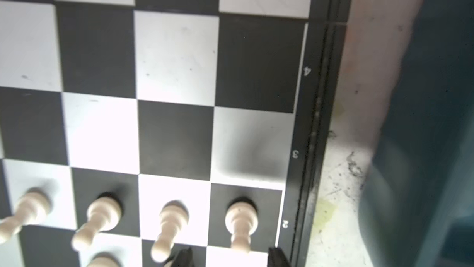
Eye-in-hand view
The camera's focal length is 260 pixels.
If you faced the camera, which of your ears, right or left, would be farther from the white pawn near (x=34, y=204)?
Left
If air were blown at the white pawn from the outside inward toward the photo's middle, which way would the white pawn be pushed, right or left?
Right
